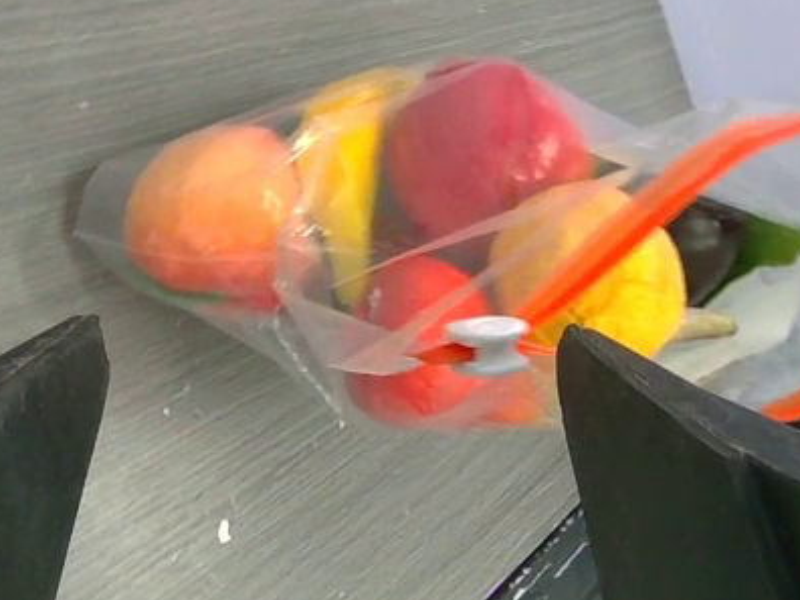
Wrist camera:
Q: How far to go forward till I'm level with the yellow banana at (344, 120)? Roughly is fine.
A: ~0.13 metres
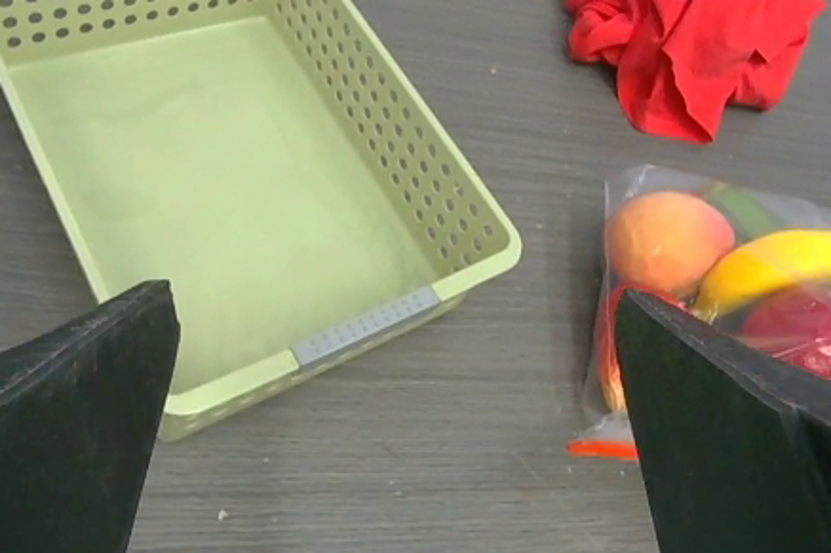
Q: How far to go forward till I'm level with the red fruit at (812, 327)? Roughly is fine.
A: ~0.13 metres
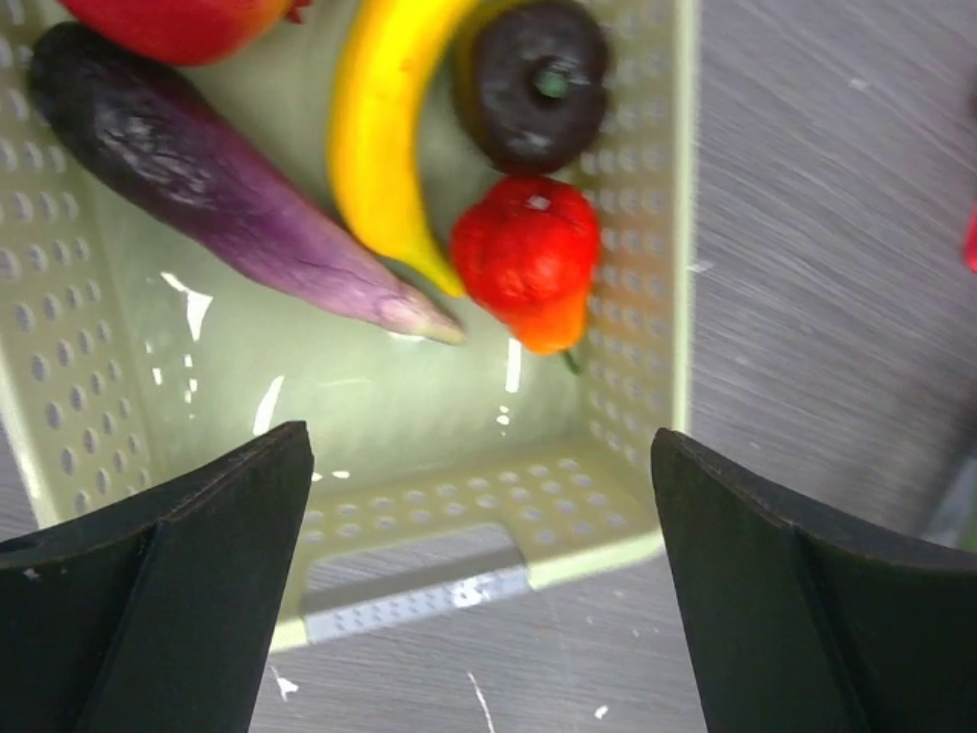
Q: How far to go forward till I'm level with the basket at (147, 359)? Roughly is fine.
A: ~0.07 metres
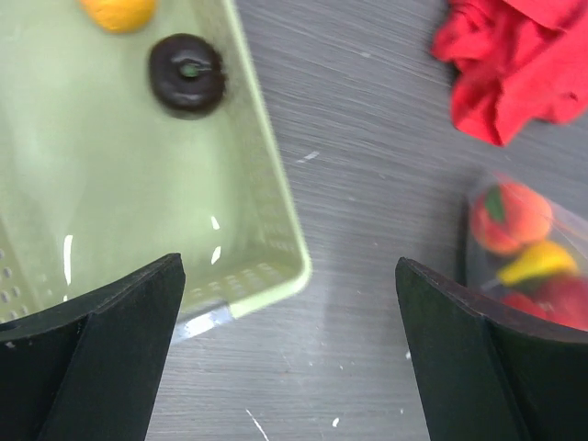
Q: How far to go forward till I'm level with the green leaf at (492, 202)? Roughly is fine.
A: ~0.16 metres
